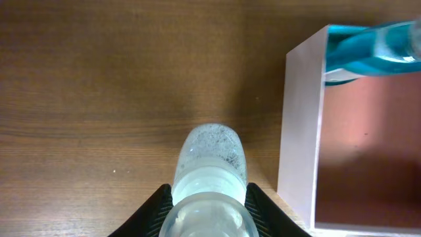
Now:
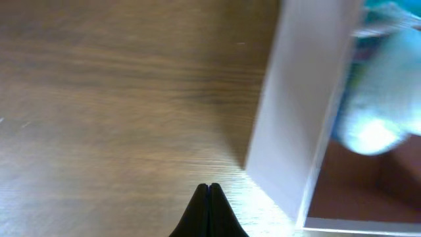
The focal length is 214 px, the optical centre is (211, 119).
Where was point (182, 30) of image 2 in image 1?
[215, 97]
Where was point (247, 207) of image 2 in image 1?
hidden
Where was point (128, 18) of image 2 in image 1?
[180, 97]
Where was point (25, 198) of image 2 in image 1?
hidden
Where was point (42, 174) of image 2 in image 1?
[138, 203]
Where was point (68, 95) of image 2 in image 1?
[150, 150]
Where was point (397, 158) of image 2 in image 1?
out of view
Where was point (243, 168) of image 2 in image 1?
[274, 190]
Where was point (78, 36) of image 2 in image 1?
[153, 114]
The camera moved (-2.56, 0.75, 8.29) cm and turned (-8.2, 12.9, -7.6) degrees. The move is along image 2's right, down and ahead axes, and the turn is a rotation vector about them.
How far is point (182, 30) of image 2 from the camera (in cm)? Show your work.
Match in image 1: (215, 97)
Lens distortion: small
With the camera's turn undone = (215, 97) rotated by (8.2, -12.9, 7.6) degrees = (171, 62)
Parallax in y = 62 - 30 = 32 px
Pixels from centre = 62 - 119 = -57 px
Depth = (focal length * move down - pixels from centre * move ahead) / parallax = (214 * 0.75 - (-57) * 8.29) / 32 = (160.5 - (-472.53)) / 32 = 633.03 / 32 = 19.8 cm
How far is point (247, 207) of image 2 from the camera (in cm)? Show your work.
Match in image 1: hidden, so can't triangulate
Depth ≈ 23.8 cm
